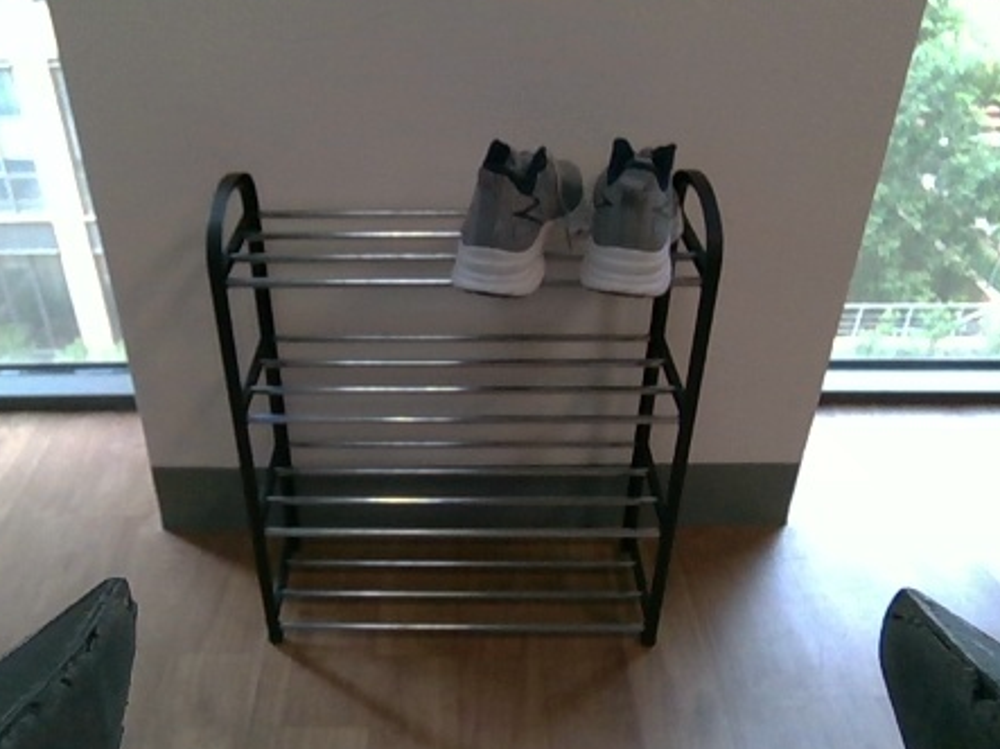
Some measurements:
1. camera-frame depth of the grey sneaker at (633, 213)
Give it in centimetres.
Around 79.9 cm.
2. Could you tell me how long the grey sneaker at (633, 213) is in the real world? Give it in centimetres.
My estimate is 12.5 cm.
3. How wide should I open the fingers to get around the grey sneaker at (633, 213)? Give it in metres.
Something like 0.073 m.
